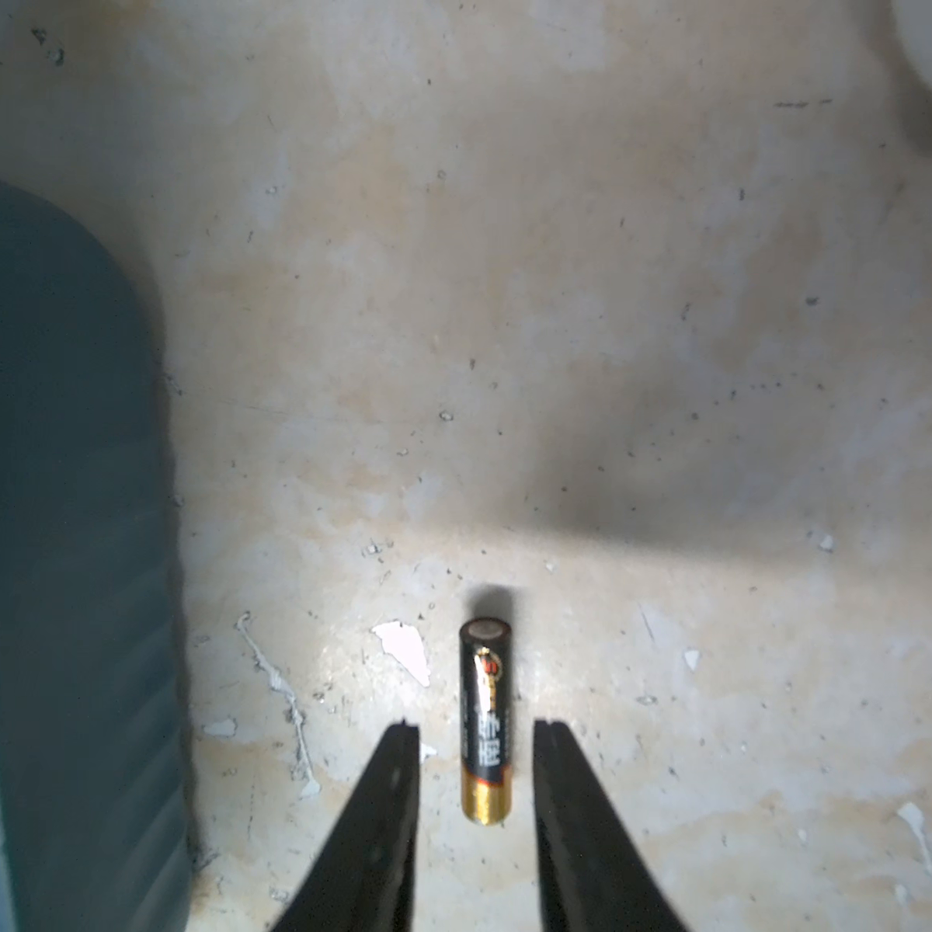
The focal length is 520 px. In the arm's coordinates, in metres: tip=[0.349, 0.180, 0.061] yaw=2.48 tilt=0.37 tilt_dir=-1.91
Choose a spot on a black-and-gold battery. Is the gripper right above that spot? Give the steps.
Black-and-gold battery: at (487, 685)
Going straight down, the gripper lands at: (488, 657)
Offset right in the image ~ 0.000 m
Offset up in the image ~ -0.006 m
Image right, in the arm's axes = (cos(yaw), sin(yaw)) = (cos(2.48), sin(2.48)) = (-0.789, 0.614)
Image up, in the arm's axes = (-sin(yaw), cos(yaw)) = (-0.614, -0.789)
Move = offset right * image right + offset up * image up = 0.000 * (-0.789, 0.614) + (-0.006) * (-0.614, -0.789) = (0.004, 0.005) m
Goal = tip + move = (0.349, 0.180) + (0.004, 0.005) = (0.353, 0.185) m
Distance to move = sqrt(0.004**2 + 0.005**2) = 0.006 m
Lined up (within 0.02 m)? 0.006 < 0.02, so yes
